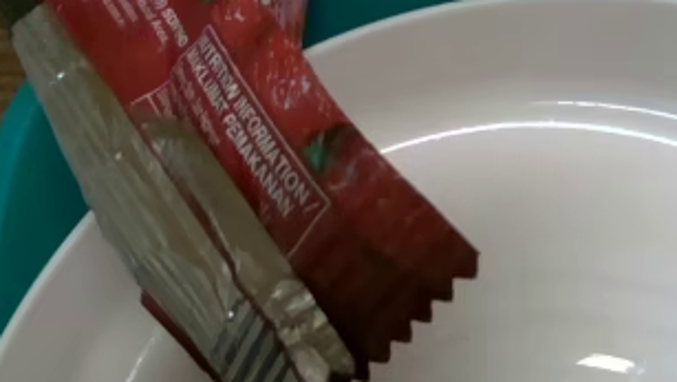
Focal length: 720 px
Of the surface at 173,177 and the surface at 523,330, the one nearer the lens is the surface at 173,177.
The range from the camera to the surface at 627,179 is 0.122 metres.
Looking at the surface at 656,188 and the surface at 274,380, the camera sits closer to the surface at 274,380.
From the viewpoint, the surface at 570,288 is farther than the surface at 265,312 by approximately 0.050 metres.
